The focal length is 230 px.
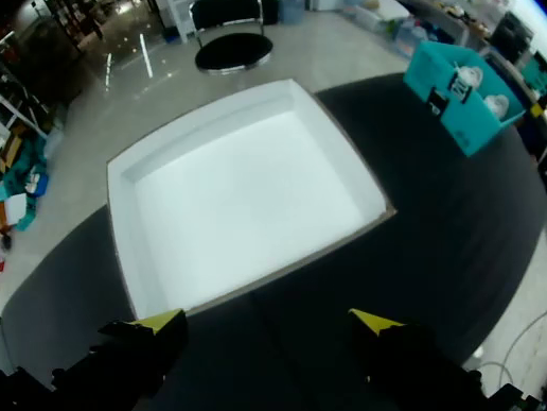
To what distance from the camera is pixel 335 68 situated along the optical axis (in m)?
0.84

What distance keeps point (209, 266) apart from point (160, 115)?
0.80 m

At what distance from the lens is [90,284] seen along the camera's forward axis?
1.120 ft

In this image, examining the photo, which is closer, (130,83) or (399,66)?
(399,66)

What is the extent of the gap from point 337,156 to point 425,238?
0.748ft

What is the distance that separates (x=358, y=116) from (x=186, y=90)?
2.601 feet

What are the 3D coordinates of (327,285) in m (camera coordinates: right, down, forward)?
(0.086, 0.125, 0.335)

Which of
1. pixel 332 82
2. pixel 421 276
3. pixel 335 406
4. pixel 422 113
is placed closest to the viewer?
pixel 335 406

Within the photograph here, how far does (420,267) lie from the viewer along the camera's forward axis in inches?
13.16

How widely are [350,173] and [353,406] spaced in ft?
1.34

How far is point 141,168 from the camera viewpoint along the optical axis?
1.277 ft

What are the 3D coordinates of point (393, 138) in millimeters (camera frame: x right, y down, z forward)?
(261, -151, 425)

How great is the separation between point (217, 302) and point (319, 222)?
20.8cm

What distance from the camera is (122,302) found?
0.33 metres

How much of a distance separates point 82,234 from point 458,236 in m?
0.84

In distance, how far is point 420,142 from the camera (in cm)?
42.2

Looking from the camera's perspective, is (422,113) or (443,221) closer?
(443,221)

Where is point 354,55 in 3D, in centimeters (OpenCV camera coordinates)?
(39.8, -74.9, 87.6)

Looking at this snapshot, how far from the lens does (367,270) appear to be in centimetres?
33.9

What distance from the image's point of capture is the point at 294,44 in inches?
36.47

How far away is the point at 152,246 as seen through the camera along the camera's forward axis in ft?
1.20

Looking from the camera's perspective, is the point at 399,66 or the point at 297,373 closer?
the point at 297,373

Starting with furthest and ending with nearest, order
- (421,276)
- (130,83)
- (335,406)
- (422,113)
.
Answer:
(130,83)
(422,113)
(421,276)
(335,406)
